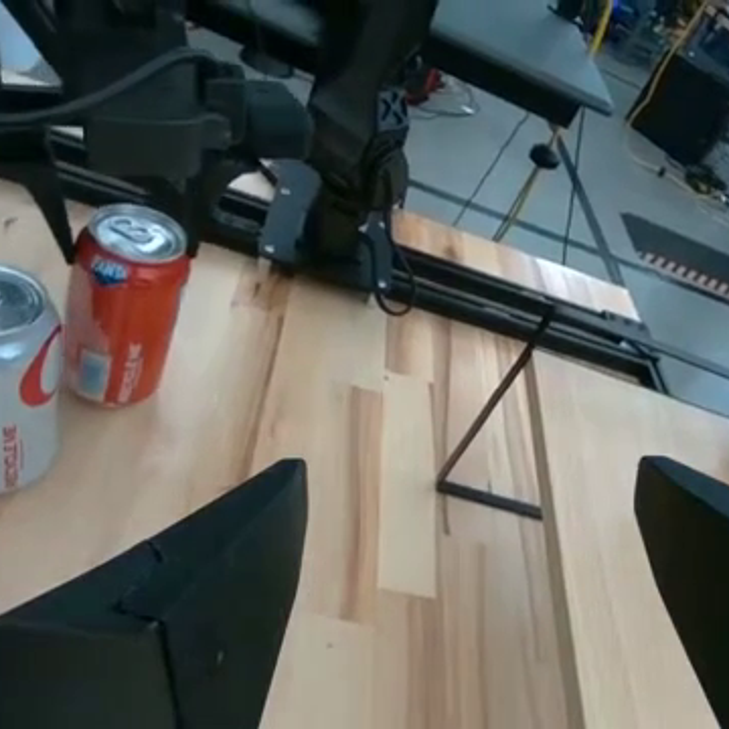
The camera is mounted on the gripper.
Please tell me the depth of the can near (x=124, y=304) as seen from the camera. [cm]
The distance between the lens and the can near (x=124, y=304) is 37.3 centimeters.
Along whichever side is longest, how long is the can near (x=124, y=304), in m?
The overall length of the can near (x=124, y=304) works out to 0.128 meters.
